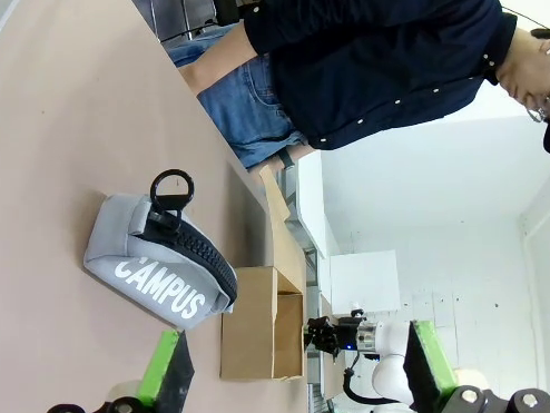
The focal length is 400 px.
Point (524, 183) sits 2794 mm from the camera.
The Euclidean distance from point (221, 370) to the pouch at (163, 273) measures 274 mm.
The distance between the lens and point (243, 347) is 606 mm.
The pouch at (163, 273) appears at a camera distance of 408 mm.
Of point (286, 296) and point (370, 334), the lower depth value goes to point (286, 296).
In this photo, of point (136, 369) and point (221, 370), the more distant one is point (221, 370).
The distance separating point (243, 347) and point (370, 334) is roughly 517 mm.
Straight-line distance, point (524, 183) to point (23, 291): 3352 mm.
